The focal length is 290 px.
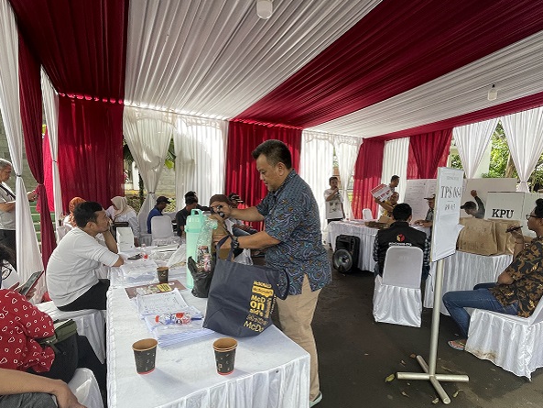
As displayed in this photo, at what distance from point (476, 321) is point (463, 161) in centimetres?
598

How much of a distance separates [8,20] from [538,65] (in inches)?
212

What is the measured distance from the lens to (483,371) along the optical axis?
2.13 m

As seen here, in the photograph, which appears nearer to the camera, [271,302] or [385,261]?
[271,302]

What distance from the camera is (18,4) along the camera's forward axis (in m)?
2.56

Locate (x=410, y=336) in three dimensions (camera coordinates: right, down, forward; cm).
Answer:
(135, 127, 270)

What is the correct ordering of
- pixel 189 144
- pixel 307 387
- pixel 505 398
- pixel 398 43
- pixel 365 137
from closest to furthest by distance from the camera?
pixel 307 387 → pixel 505 398 → pixel 398 43 → pixel 189 144 → pixel 365 137

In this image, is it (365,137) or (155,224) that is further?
(365,137)

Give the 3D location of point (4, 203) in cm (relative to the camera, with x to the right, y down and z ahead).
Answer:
(-282, -1, 334)

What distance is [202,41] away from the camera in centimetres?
303

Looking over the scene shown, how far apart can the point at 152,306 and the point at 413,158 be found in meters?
8.08

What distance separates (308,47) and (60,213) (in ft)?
14.7

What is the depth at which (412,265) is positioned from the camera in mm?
2779

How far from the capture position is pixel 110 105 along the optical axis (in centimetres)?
538

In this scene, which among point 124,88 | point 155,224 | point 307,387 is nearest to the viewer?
point 307,387

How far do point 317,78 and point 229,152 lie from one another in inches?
126

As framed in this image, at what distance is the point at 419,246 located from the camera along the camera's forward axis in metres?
2.96

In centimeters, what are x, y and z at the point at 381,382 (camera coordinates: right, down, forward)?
(81, 131, 206)

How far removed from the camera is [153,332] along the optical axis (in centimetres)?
129

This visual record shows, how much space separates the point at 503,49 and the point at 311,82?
2154 millimetres

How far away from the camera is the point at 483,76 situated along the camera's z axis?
11.6ft

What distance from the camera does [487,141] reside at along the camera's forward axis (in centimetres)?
642

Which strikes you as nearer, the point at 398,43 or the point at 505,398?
the point at 505,398
